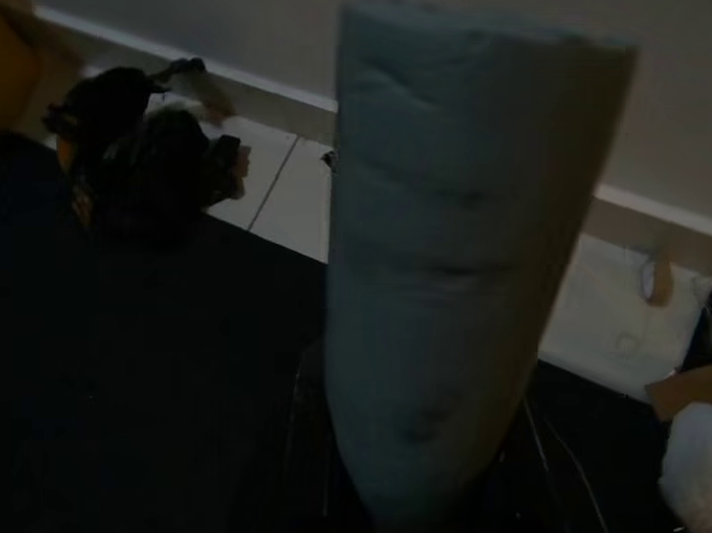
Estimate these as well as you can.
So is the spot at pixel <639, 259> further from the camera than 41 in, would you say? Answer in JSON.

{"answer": false}

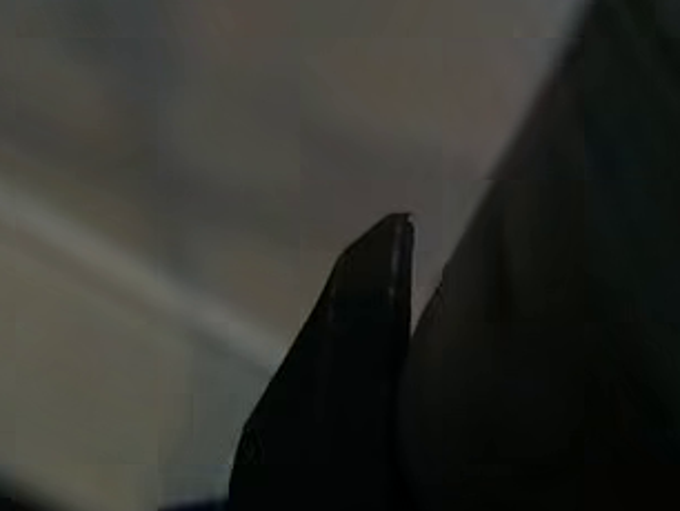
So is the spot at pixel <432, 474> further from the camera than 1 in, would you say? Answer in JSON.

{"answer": true}

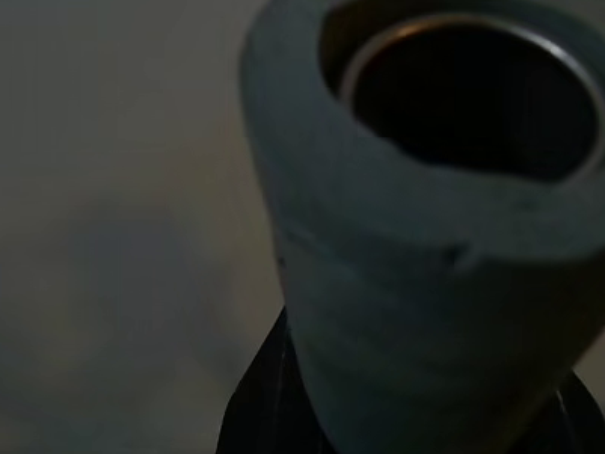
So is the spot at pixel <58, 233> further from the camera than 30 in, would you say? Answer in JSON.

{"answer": false}

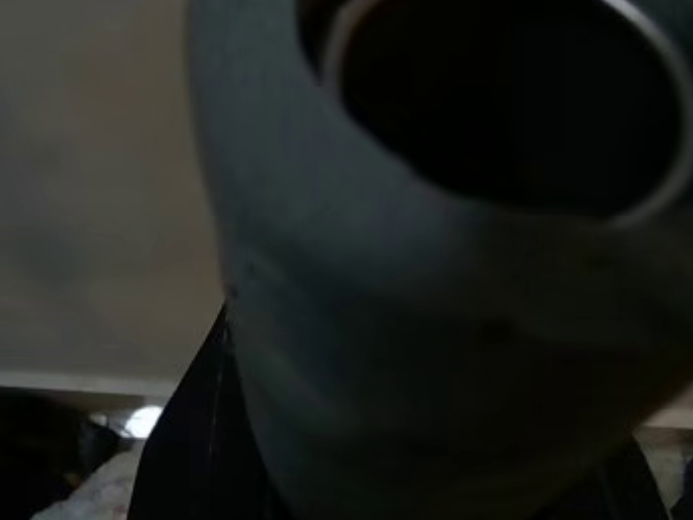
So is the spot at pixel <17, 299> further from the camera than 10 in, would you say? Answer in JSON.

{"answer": true}

